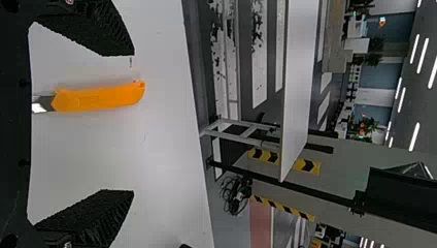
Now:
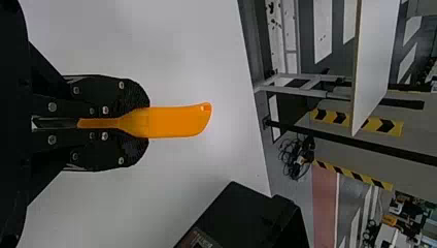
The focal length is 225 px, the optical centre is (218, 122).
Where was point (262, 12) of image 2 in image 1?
[209, 65]
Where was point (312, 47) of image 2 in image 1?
[251, 94]
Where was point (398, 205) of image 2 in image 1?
[321, 229]
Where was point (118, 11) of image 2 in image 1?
[105, 130]
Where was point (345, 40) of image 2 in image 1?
[277, 89]
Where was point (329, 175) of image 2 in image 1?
[264, 207]
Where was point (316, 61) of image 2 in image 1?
[254, 106]
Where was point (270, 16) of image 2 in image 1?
[216, 68]
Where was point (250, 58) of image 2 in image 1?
[197, 104]
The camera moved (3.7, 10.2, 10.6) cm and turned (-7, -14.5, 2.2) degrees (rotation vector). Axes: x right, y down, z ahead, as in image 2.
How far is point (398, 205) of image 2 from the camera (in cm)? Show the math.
Match in image 1: (321, 229)
Lens distortion: small
With the camera's turn undone = (321, 229) rotated by (7, 14.5, -2.2) degrees = (397, 206)
Parallax in x = 397 − 398 = -1 px, too small to triangulate
Depth by eye ≈ 859.4 cm
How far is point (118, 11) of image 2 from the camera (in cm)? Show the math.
Match in image 1: (105, 130)
Lens distortion: small
With the camera's turn undone = (105, 130) rotated by (7, 14.5, -2.2) degrees = (169, 106)
Parallax in y = 106 − 11 = 95 px
Pixels from centre = 106 − 122 = -16 px
Depth = (focal length × move down − pixels from centre × move ahead) / parallax = (225 × 10.2 − (-16) × 10.6) / 95 = (2295 − (-169.6)) / 95 = 2464.6 / 95 = 25.9 cm
